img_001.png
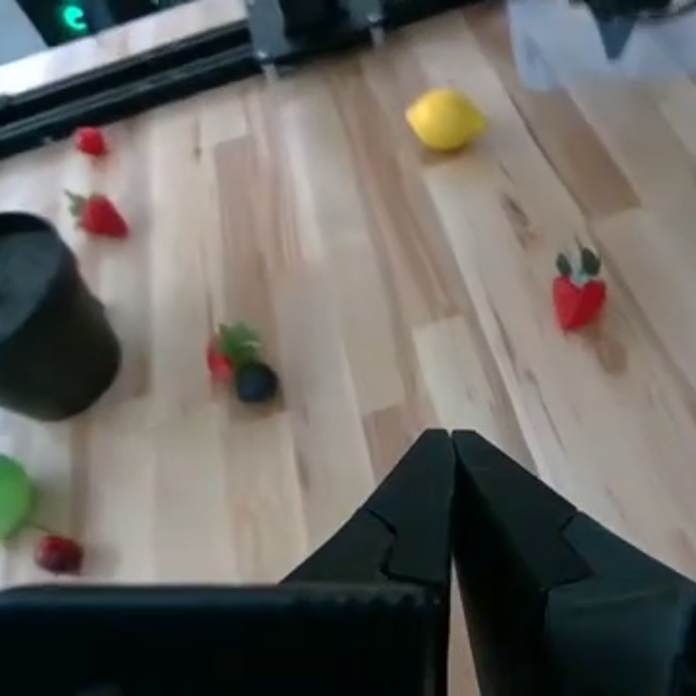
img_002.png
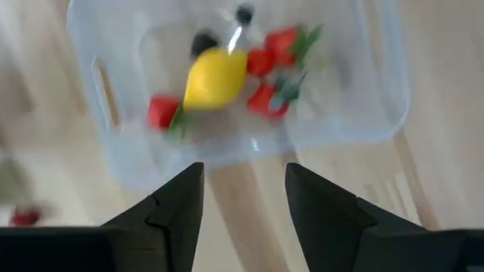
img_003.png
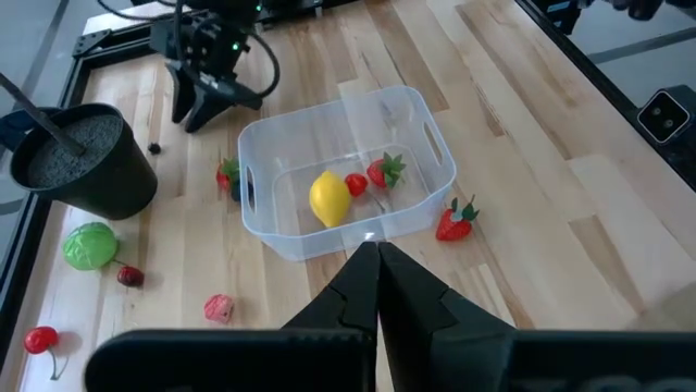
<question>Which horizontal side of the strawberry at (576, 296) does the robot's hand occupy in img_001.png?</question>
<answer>Left.</answer>
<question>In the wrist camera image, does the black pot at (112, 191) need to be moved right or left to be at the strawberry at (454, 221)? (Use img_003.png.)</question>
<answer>Right.</answer>
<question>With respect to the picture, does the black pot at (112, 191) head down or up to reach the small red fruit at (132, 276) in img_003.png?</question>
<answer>Down.</answer>
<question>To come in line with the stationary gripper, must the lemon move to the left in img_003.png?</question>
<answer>No.</answer>
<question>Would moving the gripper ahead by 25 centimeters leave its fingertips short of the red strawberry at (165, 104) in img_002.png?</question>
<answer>No.</answer>
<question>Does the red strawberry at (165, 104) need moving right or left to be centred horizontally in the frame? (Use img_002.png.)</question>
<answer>Right.</answer>
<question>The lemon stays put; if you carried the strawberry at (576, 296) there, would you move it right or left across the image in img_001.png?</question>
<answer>Left.</answer>
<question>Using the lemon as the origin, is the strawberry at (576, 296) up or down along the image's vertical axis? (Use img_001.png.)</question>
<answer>Down.</answer>
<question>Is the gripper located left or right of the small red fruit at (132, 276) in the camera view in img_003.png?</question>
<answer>Right.</answer>
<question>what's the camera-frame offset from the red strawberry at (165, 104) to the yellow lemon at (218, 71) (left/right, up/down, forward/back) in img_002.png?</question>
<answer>Right by 4.5 centimeters; up by 2.3 centimeters; back by 1.9 centimeters.</answer>
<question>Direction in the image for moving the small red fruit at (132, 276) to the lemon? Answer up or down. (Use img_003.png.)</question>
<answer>Up.</answer>
